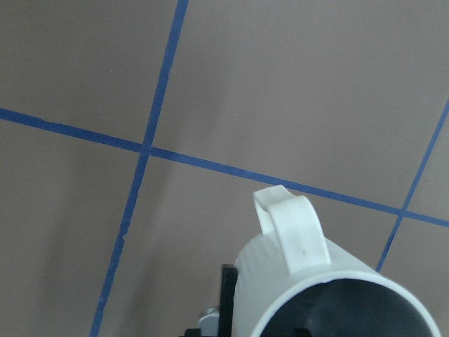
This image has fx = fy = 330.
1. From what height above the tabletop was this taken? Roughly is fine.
349 millimetres
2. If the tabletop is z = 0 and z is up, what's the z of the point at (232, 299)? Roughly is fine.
215 millimetres
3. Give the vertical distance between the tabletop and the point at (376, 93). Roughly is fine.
0 millimetres
